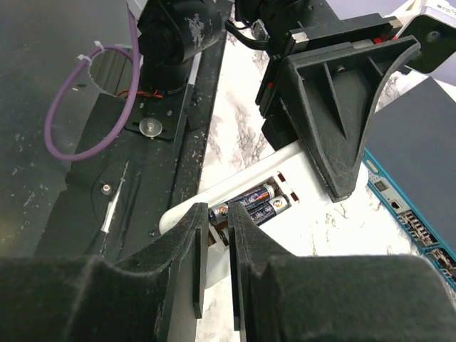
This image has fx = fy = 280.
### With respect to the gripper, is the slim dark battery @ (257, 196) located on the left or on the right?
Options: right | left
right

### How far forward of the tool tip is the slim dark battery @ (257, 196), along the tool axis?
0.012 m

